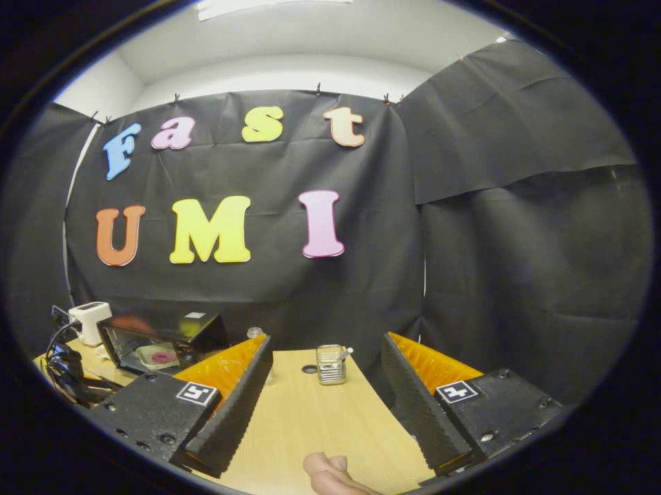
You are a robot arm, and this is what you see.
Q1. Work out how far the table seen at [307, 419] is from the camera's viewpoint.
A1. I'd say 33.7cm.

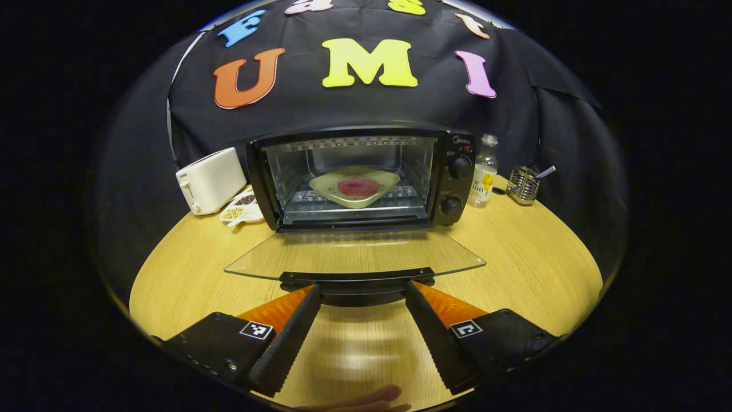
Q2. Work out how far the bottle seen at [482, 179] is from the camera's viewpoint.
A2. I'd say 34.3cm.

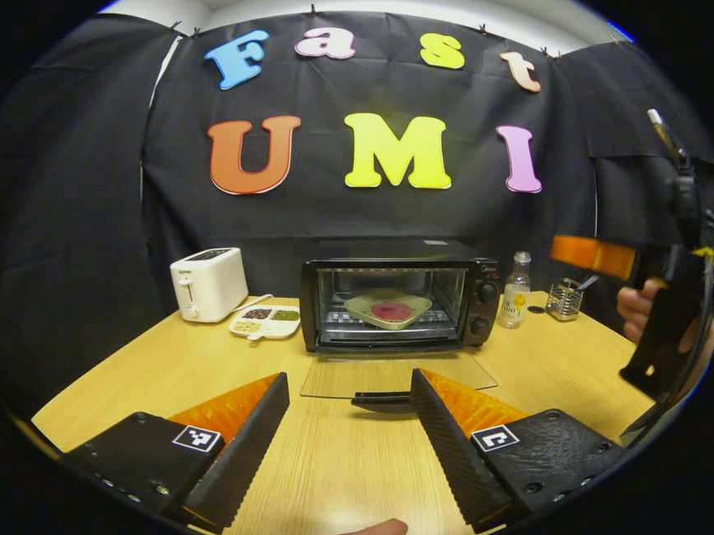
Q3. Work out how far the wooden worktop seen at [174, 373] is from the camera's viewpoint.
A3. I'd say 35.7cm.

